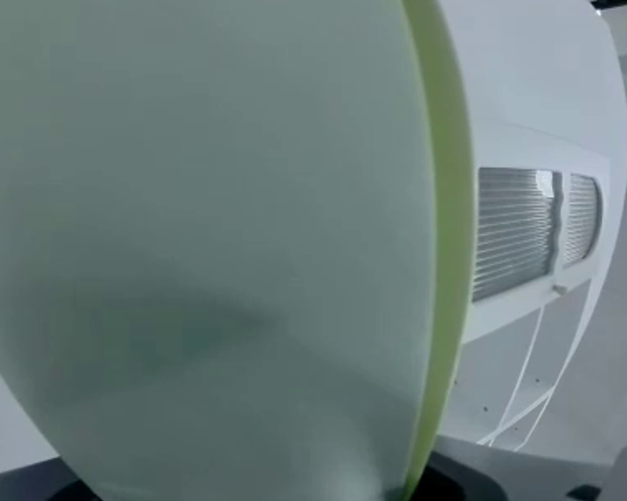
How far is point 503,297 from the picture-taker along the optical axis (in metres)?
0.32

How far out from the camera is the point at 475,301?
30.4 centimetres

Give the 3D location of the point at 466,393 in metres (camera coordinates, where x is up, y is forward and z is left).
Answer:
(-0.382, 0.586, -0.452)

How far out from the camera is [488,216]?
28.3cm

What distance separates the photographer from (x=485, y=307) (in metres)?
0.31

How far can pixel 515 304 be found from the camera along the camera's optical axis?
0.34 meters

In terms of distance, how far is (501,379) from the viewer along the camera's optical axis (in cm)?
48.5

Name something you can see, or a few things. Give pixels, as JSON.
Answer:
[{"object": "box", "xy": [191, 214]}]

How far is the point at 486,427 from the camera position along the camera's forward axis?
1.574 feet

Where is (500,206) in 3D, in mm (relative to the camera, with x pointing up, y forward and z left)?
(64, 287, -231)

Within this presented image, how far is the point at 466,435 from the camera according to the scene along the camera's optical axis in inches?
18.56
